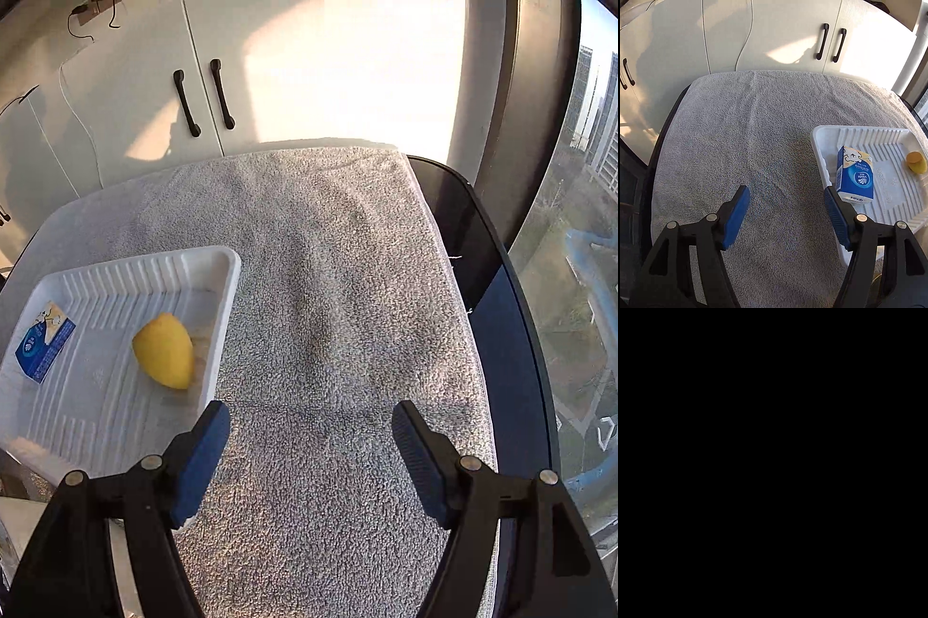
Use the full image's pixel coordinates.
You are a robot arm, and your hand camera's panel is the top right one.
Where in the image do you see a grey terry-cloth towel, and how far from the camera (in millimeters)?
(749,147), 209 millimeters

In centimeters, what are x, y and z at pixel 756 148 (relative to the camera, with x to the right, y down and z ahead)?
(-2.5, -0.7, 21.1)

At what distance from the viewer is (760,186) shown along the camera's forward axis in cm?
18.0

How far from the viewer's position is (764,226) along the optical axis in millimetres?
154

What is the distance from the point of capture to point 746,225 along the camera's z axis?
154 mm

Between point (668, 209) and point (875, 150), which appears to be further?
point (875, 150)

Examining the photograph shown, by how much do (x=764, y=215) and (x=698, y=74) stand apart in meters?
0.468

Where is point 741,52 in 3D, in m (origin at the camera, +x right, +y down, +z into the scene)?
(-0.105, -0.300, 0.352)

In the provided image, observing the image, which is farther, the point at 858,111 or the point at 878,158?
the point at 858,111

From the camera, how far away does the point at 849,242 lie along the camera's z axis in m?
0.059

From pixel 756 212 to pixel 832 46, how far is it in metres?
0.491

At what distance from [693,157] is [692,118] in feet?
0.294

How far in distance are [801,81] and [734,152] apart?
0.243 m

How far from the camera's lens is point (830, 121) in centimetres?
25.2

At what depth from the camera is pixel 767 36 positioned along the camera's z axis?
0.313 metres

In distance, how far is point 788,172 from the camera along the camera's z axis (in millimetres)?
193

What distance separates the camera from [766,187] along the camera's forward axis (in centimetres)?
18.0

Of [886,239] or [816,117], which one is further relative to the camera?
[816,117]
